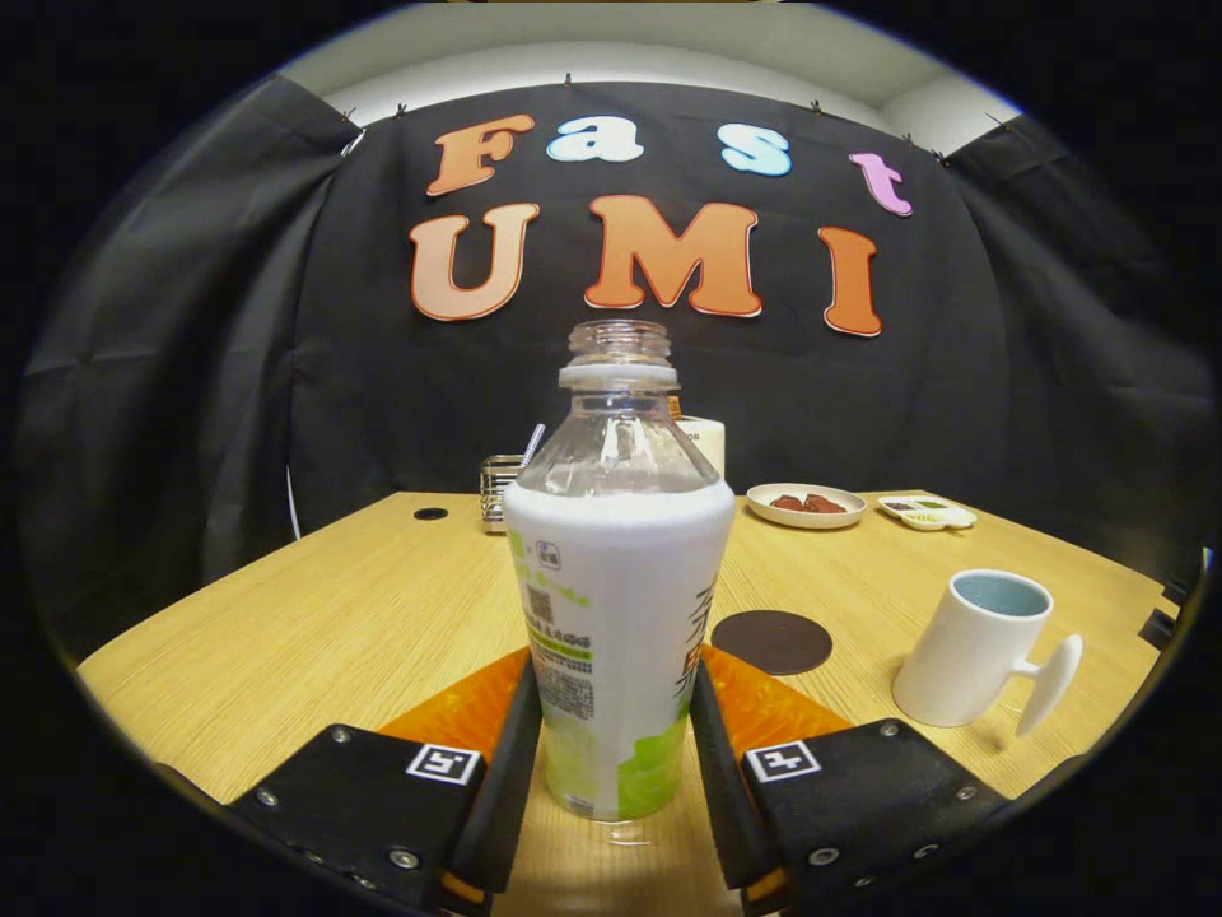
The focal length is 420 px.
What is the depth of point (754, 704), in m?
0.096
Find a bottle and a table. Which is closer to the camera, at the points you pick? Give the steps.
Bottle: at (616, 599), depth ≈ 8.8 cm
Table: at (326, 624), depth ≈ 25.0 cm
Depths: 8.8 < 25.0
Closer to the camera: bottle
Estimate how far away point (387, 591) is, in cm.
31.9
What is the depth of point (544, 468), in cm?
9.4
